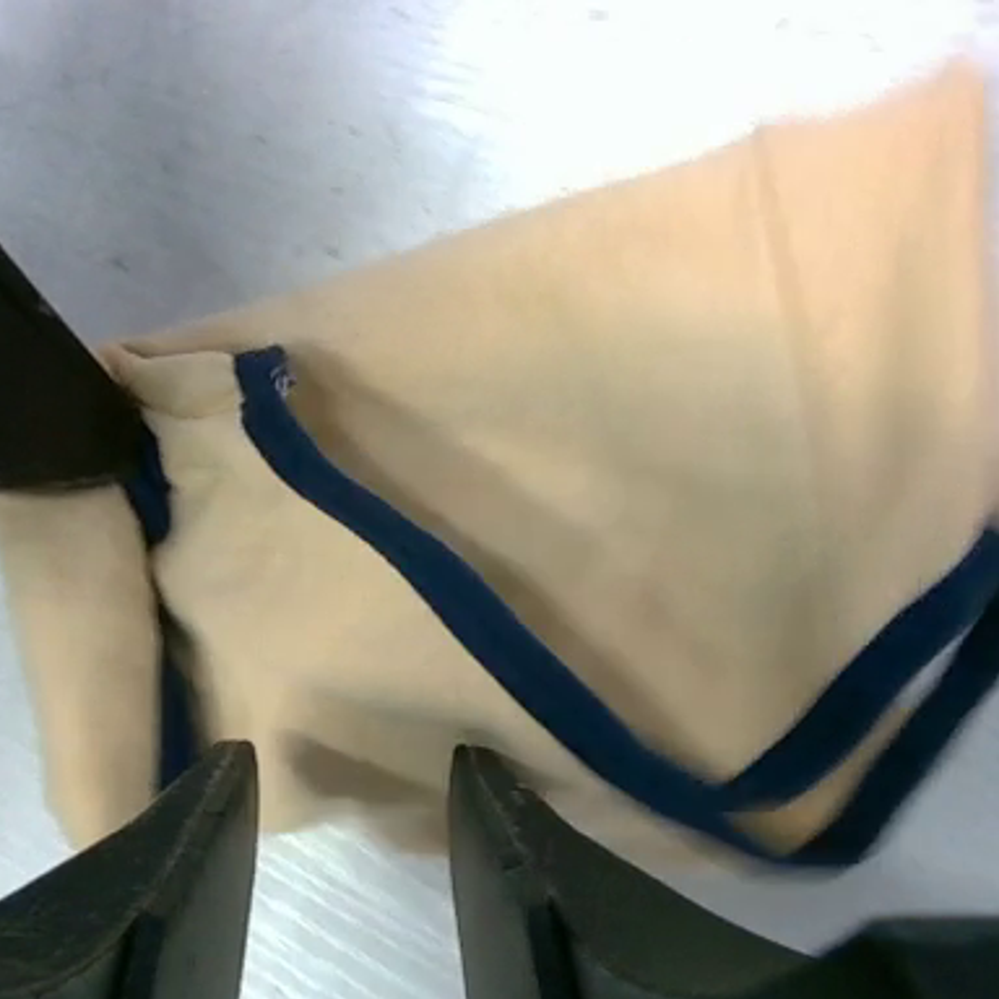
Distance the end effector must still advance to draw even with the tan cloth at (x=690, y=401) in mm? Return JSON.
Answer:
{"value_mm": 39}
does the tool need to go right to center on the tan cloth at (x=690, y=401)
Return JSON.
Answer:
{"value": true}
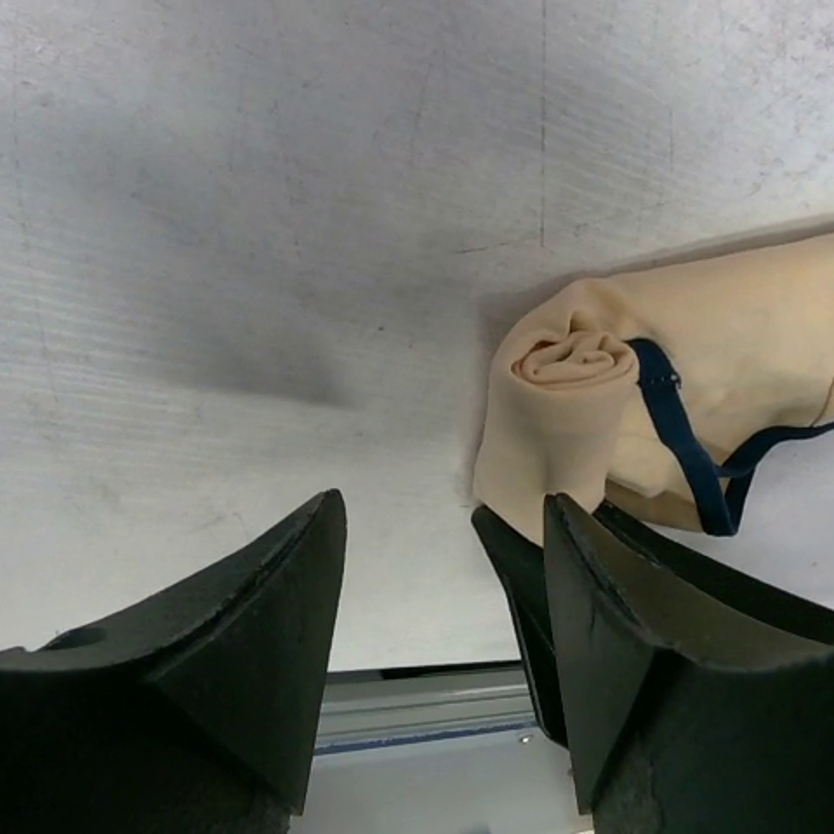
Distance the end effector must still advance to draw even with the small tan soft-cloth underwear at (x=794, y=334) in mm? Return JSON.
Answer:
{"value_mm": 49}
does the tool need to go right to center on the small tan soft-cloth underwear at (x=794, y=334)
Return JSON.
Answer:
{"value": true}
